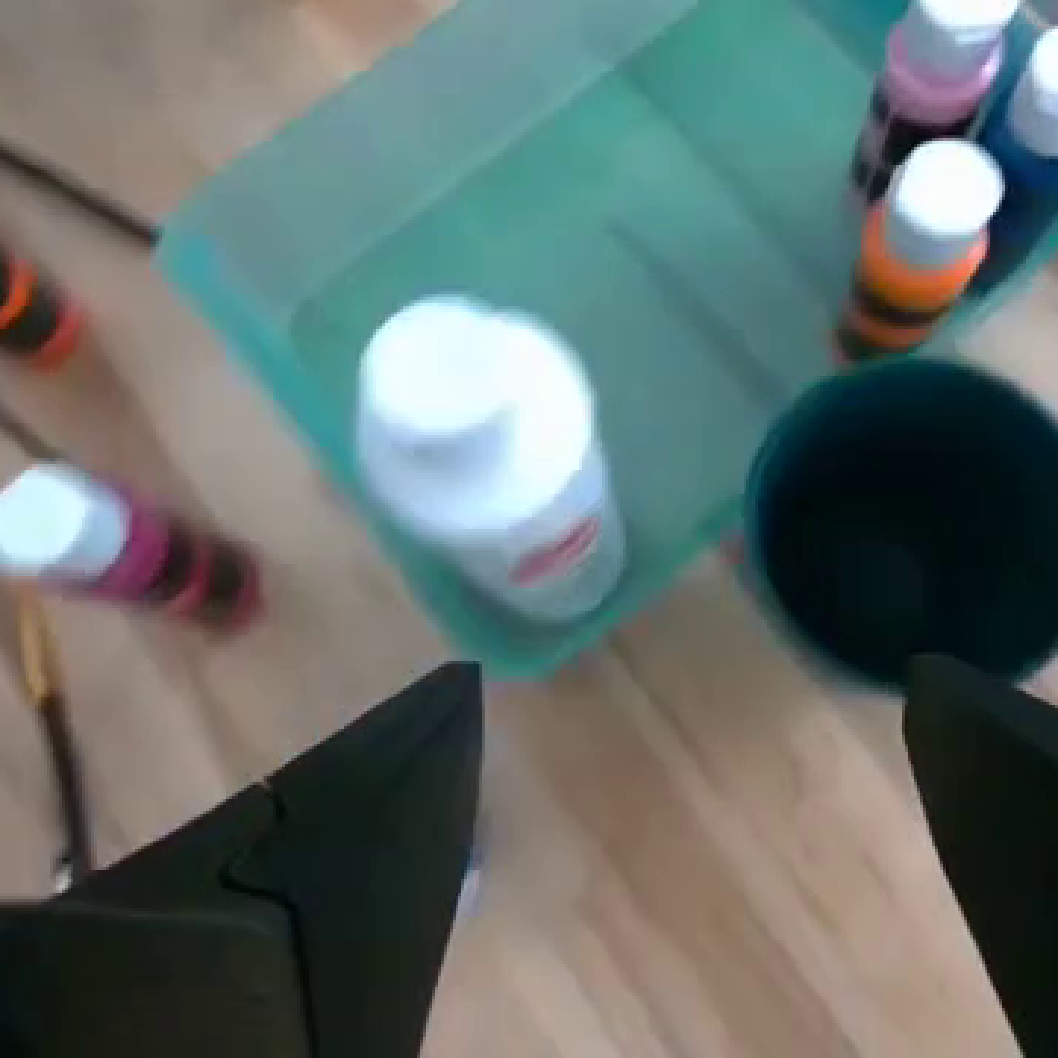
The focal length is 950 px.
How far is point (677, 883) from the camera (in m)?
0.306
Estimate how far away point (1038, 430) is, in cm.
22.5
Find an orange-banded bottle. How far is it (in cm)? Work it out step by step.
Location: (927, 224)
Opposite edges: (865, 228), (968, 279)
Size in pixels = sqrt((968 - 865)^2 + (279 - 228)^2) = 115 px
Physical size ≈ 3.1 cm
Distance from the camera = focal length * physical size / size in pixels = 950 * 3.1 / 115 = 25.6 cm
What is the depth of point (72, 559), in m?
0.241
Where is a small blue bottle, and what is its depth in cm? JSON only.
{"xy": [1044, 136], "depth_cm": 25.8}
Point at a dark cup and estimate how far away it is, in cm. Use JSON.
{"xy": [927, 548], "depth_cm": 30.6}
